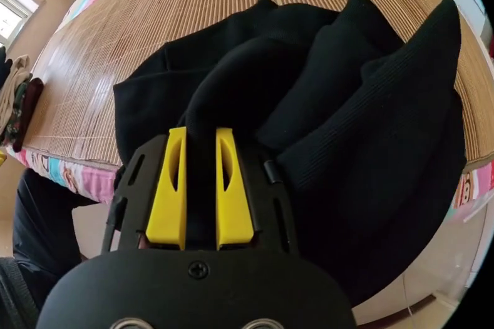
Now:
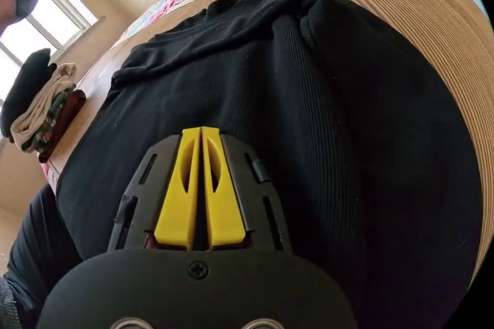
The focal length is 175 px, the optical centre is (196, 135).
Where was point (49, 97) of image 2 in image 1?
[12, 90]
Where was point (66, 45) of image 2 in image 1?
[11, 38]
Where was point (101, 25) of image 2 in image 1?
[43, 10]
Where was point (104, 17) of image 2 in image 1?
[45, 2]
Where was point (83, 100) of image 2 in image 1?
[41, 86]
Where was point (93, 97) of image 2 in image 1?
[50, 83]
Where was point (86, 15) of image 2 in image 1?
[27, 3]
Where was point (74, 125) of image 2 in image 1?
[39, 109]
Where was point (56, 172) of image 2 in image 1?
[34, 152]
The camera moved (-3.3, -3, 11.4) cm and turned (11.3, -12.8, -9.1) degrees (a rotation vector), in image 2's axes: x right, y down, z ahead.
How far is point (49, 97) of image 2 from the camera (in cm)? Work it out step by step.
In image 1: (12, 90)
Lens distortion: too large to triangulate
Depth ~ 48.3 cm
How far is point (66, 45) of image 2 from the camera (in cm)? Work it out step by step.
In image 1: (11, 38)
Lens distortion: too large to triangulate
Depth ~ 134.8 cm
